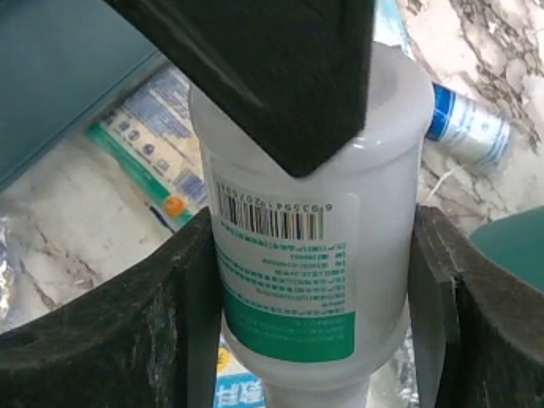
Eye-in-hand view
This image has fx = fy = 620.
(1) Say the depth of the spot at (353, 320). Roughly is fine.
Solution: 12 cm
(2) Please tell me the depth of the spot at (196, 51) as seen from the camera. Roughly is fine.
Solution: 8 cm
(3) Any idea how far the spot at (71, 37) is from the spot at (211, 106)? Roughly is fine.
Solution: 27 cm
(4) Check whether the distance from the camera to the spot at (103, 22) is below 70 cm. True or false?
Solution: true
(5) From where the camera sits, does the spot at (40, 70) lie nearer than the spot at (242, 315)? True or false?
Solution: false
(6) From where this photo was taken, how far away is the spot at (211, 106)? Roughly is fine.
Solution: 10 cm
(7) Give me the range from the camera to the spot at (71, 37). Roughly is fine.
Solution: 34 cm
